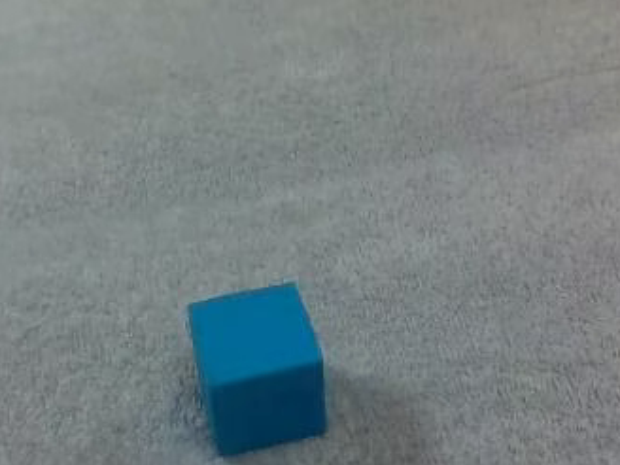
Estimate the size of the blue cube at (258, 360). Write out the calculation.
Actual span ≈ 5.1 cm
Opposite edges: (242, 291), (277, 442)
Apparent span = √((277 − 242)² + (442 − 291)²) = 155 px
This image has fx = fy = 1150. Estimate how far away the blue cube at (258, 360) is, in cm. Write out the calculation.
Depth = focal length × actual span ÷ apparent span = 1150 × 5.1 ÷ 155 = 37.8 cm
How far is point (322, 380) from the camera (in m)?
0.37
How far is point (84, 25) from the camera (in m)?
0.58
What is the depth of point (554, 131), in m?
0.50
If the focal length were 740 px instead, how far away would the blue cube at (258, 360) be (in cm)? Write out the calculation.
Depth = focal length × actual span ÷ apparent span = 740 × 5.1 ÷ 155 = 24.3 cm
